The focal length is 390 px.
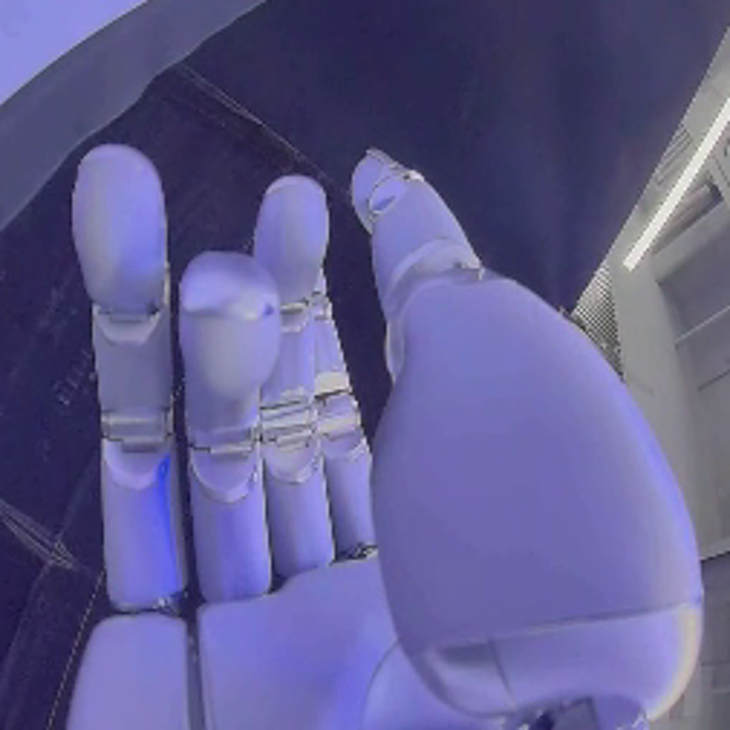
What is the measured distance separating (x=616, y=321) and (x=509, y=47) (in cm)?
145.6

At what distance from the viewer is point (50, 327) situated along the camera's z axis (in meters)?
0.599

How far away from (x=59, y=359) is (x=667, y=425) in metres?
2.574

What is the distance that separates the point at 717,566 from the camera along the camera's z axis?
1324 millimetres

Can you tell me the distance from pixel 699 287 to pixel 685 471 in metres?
1.280

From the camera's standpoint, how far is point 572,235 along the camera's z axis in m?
1.146

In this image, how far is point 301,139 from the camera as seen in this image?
89.2 centimetres

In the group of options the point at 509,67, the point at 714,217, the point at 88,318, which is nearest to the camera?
the point at 88,318

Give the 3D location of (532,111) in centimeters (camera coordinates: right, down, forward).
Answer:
(45.8, -56.1, 91.7)

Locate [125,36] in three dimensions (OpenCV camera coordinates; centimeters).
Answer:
(-18.1, -18.6, 21.4)

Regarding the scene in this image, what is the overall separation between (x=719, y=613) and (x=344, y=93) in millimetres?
2343

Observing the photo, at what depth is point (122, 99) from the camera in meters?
0.258

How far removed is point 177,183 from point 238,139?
18.1 cm

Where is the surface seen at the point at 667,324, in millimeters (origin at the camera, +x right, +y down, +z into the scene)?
(2223, -200, 2318)

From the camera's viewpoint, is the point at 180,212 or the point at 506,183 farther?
the point at 506,183

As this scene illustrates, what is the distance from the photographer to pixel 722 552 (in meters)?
1.312

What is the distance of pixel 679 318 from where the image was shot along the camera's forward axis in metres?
2.326

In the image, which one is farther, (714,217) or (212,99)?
(714,217)

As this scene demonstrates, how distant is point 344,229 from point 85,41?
742 mm

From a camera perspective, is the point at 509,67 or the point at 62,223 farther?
the point at 509,67

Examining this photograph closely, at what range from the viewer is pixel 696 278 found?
2.238 m

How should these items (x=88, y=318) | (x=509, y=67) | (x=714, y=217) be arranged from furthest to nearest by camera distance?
(x=714, y=217), (x=509, y=67), (x=88, y=318)

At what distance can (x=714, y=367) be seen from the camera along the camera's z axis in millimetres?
2089
